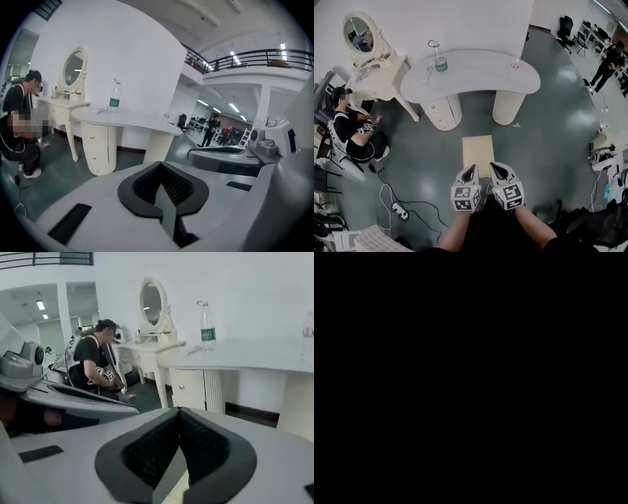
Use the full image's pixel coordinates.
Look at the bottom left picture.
Question: What's the depth of the table located at (x=270, y=357) in this frame? I need it in centimeters. Number only.
Answer: 51.5

Question: From the viewpoint of this shot, is point (x=172, y=358) under 200 centimeters away?
Answer: yes

Question: How far are the table located at (x=270, y=357) and point (x=156, y=270) from each other? I need it in centimeters. Number only.
Answer: 154.1

Question: What's the range from the camera to point (x=258, y=403)? I need it in centimeters. Number only.
Answer: 103.4

Question: Please tell me the depth of point (x=156, y=270) as seen from the camera. I need it in centimeters. Number only.
Answer: 126.7

Question: Identify the one closer to the camera: point (x=128, y=373) or point (x=226, y=356).
Answer: point (x=226, y=356)

Question: How far does the camera sit from point (x=190, y=333)? I need it in centimeters. Number only.
Answer: 130.1

Question: What is the depth value of point (x=192, y=404)? I need it in centimeters. Number only.
Answer: 84.5

